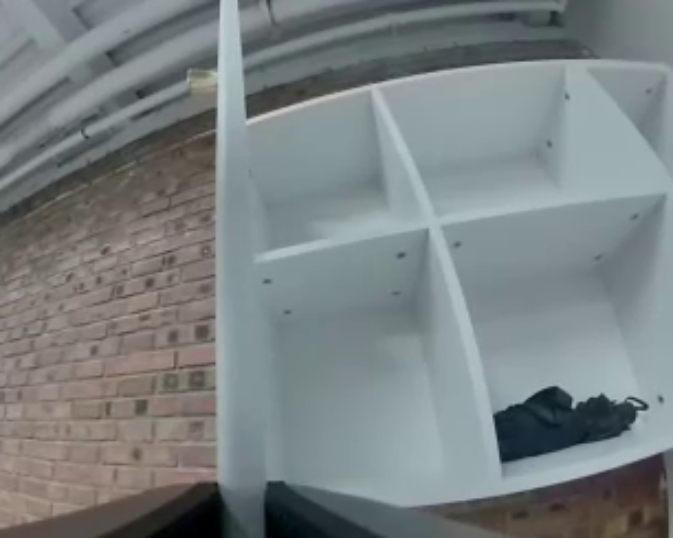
If you stretched a string from point 331,506 straight to point 75,490, how long would it be in cm? 95.1 cm
Which lies at a shorter distance from the camera: point 130,536 or the cabinet shelves at 500,337? point 130,536
How far does the camera sit from point 331,506 in cm? 8.1 cm
Compute the depth of point 170,253 in camera coordinates. I need it in cm. 88.0 cm
How far is point 51,38 beyond point 75,490 as seen from the camera in cm? 30.3 cm
Point 427,211 is how far from the camera in cm? 45.7 cm
What depth would a depth sensor at the camera report for point 117,273 in cm? 87.5 cm
How far is it from point 427,211 over to the cabinet shelves at 500,337 in cm? 30.2 cm
